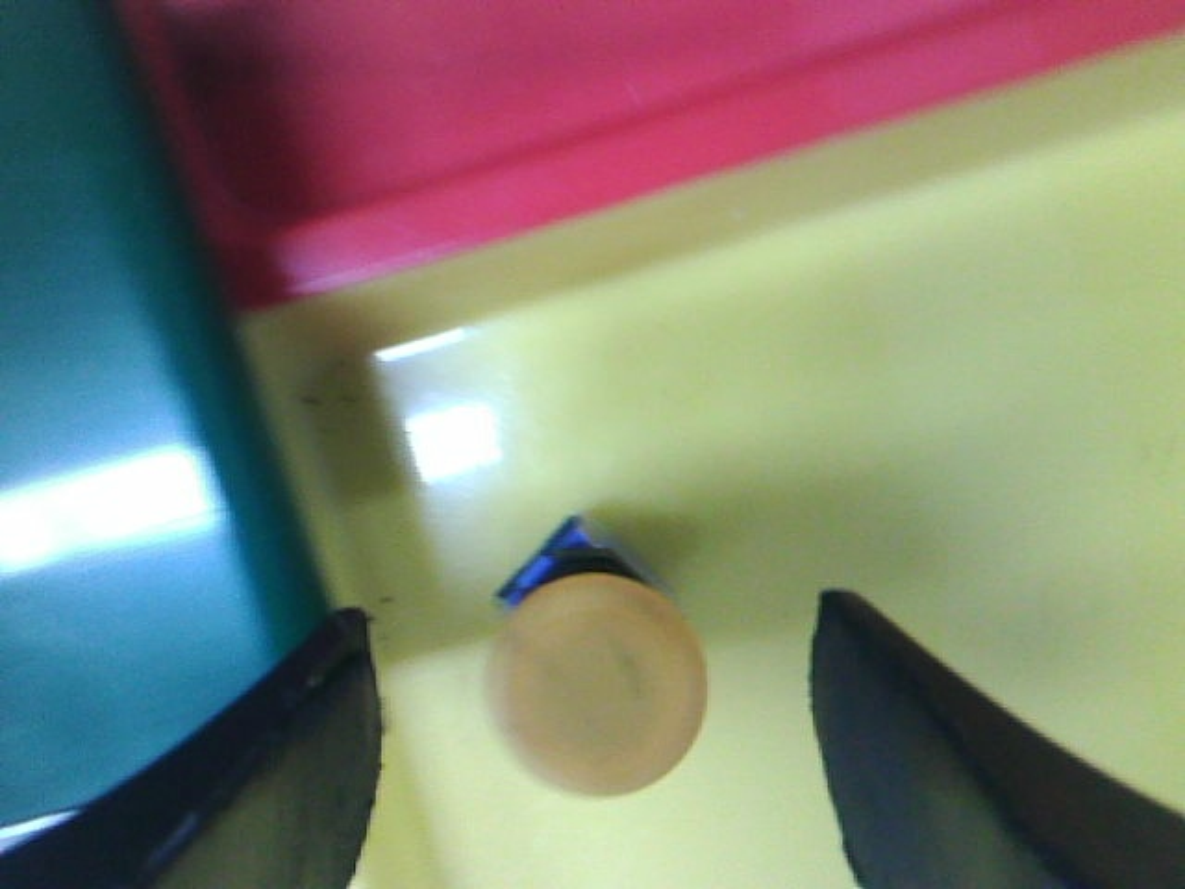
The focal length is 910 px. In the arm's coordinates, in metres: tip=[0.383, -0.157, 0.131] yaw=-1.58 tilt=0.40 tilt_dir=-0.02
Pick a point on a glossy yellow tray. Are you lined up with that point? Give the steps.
Glossy yellow tray: pixel (874, 362)
Going straight down, the gripper lands at: (607, 620)
Gap right in the picture ~ 0.069 m
Gap up in the picture ~ 0.050 m
Picture right, in the arm's axes = (cos(yaw), sin(yaw)) = (cos(-1.58), sin(-1.58)) = (-0.009, -1.000)
Picture up, in the arm's axes = (-sin(yaw), cos(yaw)) = (1.000, -0.009)
Move = gap right * picture right + gap up * picture up = 0.069 * (-0.009, -1.000) + 0.050 * (1.000, -0.009) = (0.049, -0.069) m
Goal = tip + move = (0.383, -0.157) + (0.049, -0.069) = (0.432, -0.226) m
Length of the move = sqrt(0.049**2 + (-0.069)**2) = 0.085 m
Lined up (within 0.02 m)? 0.085 >= 0.02, so no
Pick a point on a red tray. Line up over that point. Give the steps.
Red tray: pixel (360, 139)
Going straight down, the gripper lands at: (607, 620)
Gap right in the picture ~ -0.056 m
Gap up in the picture ~ 0.105 m
Picture right, in the arm's axes = (cos(yaw), sin(yaw)) = (cos(-1.58), sin(-1.58)) = (-0.009, -1.000)
Picture up, in the arm's axes = (-sin(yaw), cos(yaw)) = (1.000, -0.009)
Move = gap right * picture right + gap up * picture up = -0.056 * (-0.009, -1.000) + 0.105 * (1.000, -0.009) = (0.106, 0.055) m
Goal = tip + move = (0.383, -0.157) + (0.106, 0.055) = (0.489, -0.102) m
Length of the move = sqrt(0.106**2 + 0.055**2) = 0.119 m
Lined up before moving (within 0.02 m)? 0.119 >= 0.02, so no
